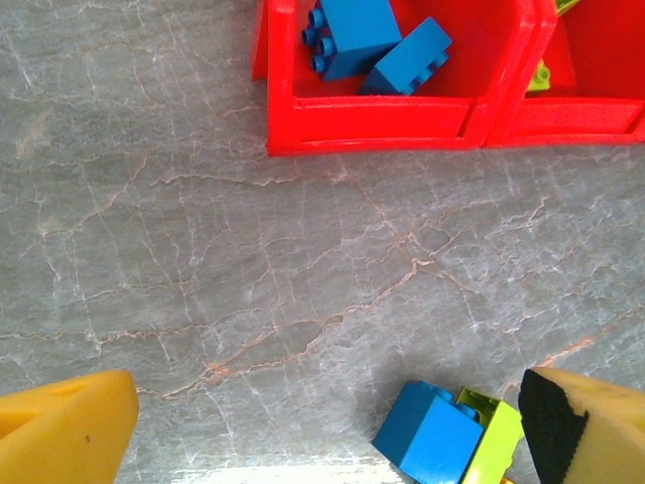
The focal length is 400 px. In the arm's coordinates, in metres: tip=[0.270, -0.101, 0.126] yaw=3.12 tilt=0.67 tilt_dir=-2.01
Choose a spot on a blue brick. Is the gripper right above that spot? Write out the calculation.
Blue brick: at (428, 434)
Where the gripper would land: (256, 344)
Error right in the picture: about 0.078 m
Error up in the picture: about -0.042 m
Picture right, in the arm's axes = (cos(yaw), sin(yaw)) = (cos(3.12), sin(3.12)) = (-1.000, 0.022)
Picture up, in the arm's axes = (-sin(yaw), cos(yaw)) = (-0.022, -1.000)
Move = error right * picture right + error up * picture up = 0.078 * (-1.000, 0.022) + (-0.042) * (-0.022, -1.000) = (-0.077, 0.044) m
New position = tip + move = (0.270, -0.101) + (-0.077, 0.044) = (0.193, -0.057) m
Length of the move = sqrt((-0.077)^2 + 0.044^2) = 0.089 m
Lined up (within 0.02 m)? 0.089 >= 0.02, so no
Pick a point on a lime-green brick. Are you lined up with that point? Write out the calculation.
Lime-green brick: at (494, 444)
Where the gripper would land: (256, 344)
Error right in the picture: about 0.114 m
Error up in the picture: about -0.051 m
Picture right, in the arm's axes = (cos(yaw), sin(yaw)) = (cos(3.12), sin(3.12)) = (-1.000, 0.022)
Picture up, in the arm's axes = (-sin(yaw), cos(yaw)) = (-0.022, -1.000)
Move = error right * picture right + error up * picture up = 0.114 * (-1.000, 0.022) + (-0.051) * (-0.022, -1.000) = (-0.113, 0.054) m
New position = tip + move = (0.270, -0.101) + (-0.113, 0.054) = (0.157, -0.047) m
Length of the move = sqrt((-0.113)^2 + 0.054^2) = 0.125 m
Lined up (within 0.02 m)? 0.125 >= 0.02, so no
